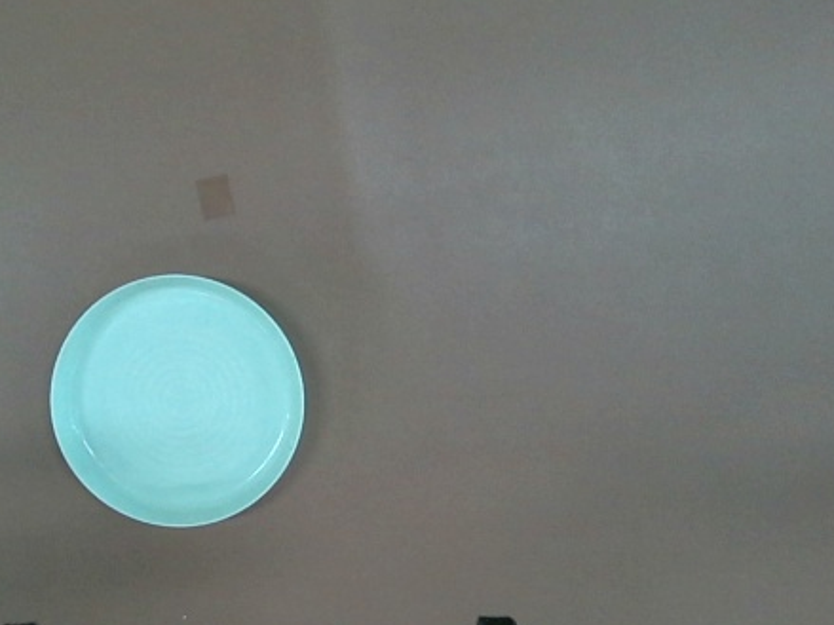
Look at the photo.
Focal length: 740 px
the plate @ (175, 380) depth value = 21.6 inches
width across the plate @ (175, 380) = 7.3 inches
